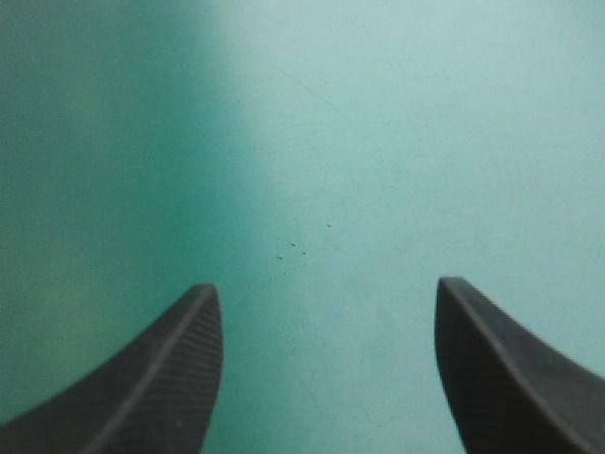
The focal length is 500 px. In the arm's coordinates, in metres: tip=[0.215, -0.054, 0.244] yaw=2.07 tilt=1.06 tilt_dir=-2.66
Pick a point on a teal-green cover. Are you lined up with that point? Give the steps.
Teal-green cover: pixel (326, 117)
Where the gripper would land if it went straight down: below the image
Error right in the image ≈ 0.010 m
Error up in the image ≈ 0.260 m
Image right, in the arm's axes = (cos(yaw), sin(yaw)) = (cos(2.07), sin(2.07)) = (-0.479, 0.878)
Image up, in the arm's axes = (-sin(yaw), cos(yaw)) = (-0.878, -0.479)
Move = error right · image right + error up · image up = 0.010 · (-0.479, 0.878) + 0.260 · (-0.878, -0.479) = (-0.233, -0.116) m
Target = tip + move = (0.215, -0.054) + (-0.233, -0.116) = (-0.018, -0.170) m
Length of the move = √((-0.233)² + (-0.116)²) = 0.260 m
Lined up (within 0.02 m)? 0.260 ≥ 0.02, so no
